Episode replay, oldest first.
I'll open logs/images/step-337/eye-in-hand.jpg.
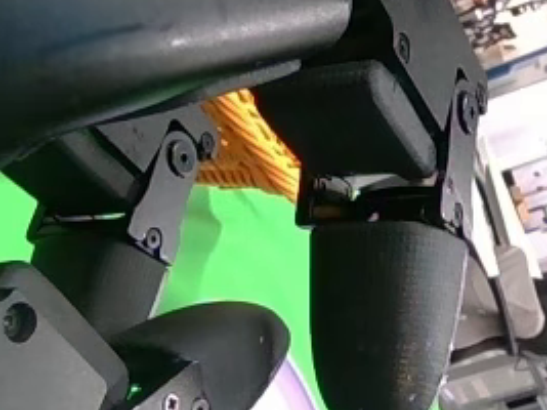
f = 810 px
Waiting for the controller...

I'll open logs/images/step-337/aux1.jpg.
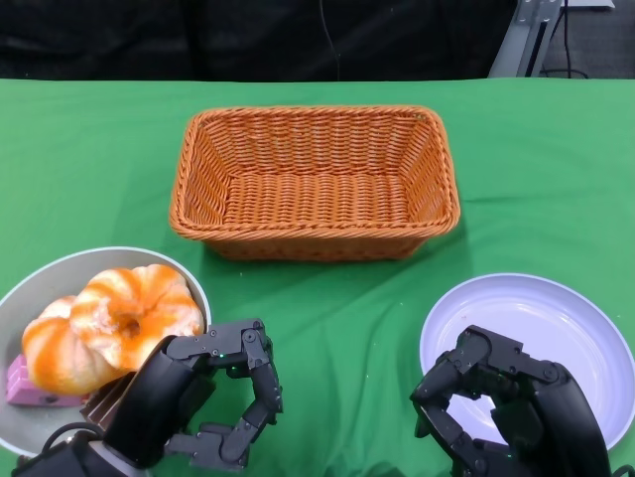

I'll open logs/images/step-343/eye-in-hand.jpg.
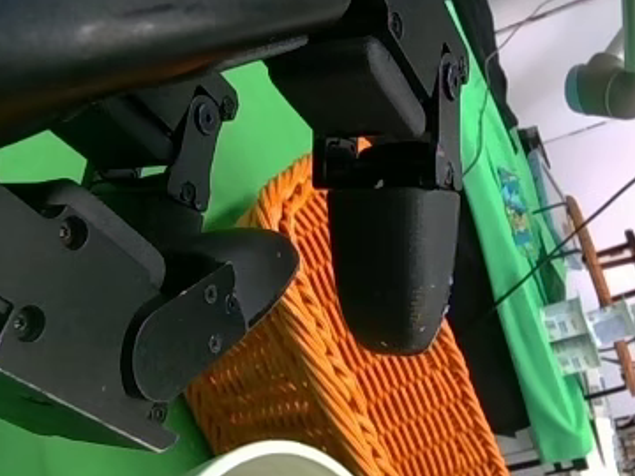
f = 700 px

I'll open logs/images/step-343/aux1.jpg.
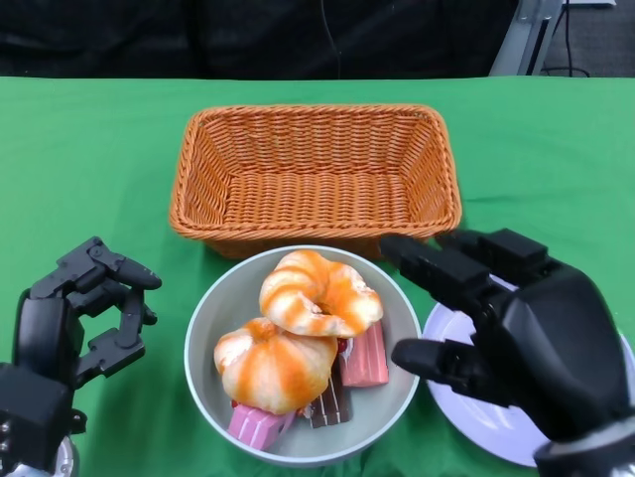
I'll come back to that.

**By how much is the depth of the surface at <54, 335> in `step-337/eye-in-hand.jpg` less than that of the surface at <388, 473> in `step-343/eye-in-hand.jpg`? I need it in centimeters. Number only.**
17.9

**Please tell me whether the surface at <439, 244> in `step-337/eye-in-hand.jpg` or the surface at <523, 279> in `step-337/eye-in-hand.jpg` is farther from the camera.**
surface at <523, 279> in `step-337/eye-in-hand.jpg`

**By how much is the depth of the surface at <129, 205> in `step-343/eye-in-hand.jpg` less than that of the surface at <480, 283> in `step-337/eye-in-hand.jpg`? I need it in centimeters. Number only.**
180.4

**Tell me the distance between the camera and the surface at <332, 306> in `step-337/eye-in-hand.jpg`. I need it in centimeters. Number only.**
12.6

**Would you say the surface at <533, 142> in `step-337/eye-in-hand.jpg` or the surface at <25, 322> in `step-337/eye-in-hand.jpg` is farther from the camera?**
surface at <533, 142> in `step-337/eye-in-hand.jpg`

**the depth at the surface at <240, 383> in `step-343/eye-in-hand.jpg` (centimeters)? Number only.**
29.6

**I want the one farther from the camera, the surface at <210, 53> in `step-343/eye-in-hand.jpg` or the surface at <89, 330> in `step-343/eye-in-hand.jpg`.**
surface at <89, 330> in `step-343/eye-in-hand.jpg`

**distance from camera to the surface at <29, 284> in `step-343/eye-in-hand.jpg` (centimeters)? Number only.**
8.4

